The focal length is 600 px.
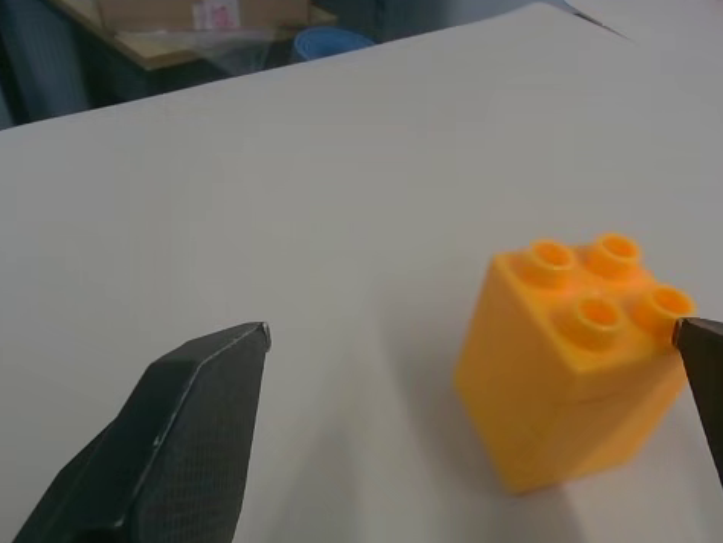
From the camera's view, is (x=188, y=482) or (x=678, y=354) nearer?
(x=188, y=482)

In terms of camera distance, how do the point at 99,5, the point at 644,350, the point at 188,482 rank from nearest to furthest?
the point at 188,482
the point at 644,350
the point at 99,5

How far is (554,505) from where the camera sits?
0.117 meters

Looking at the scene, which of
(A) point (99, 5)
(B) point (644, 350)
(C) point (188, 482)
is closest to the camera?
(C) point (188, 482)

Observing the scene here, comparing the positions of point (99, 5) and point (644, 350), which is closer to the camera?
point (644, 350)

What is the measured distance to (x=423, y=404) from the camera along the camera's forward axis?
0.440ft

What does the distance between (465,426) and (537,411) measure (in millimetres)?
27

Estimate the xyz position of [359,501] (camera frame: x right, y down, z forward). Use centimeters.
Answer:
(0.0, 4.5, 11.6)

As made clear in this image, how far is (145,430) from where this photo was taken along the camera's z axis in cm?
6.5

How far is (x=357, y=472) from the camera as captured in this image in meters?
0.121

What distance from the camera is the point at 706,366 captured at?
0.292ft

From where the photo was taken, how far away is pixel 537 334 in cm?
10.4

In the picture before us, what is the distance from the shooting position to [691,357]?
9.4cm

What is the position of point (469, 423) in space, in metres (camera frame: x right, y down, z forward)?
(0.024, 0.034, 0.131)

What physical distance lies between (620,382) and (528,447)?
0.073ft

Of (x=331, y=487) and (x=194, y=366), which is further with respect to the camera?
(x=331, y=487)

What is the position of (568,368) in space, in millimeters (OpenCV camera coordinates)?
(34, 16, 96)

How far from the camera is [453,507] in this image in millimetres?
116

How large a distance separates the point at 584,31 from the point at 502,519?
0.328 metres

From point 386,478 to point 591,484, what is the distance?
0.043m

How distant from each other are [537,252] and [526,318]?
0.55 inches

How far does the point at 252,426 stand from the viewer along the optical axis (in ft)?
0.309

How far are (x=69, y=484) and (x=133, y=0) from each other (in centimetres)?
82.2
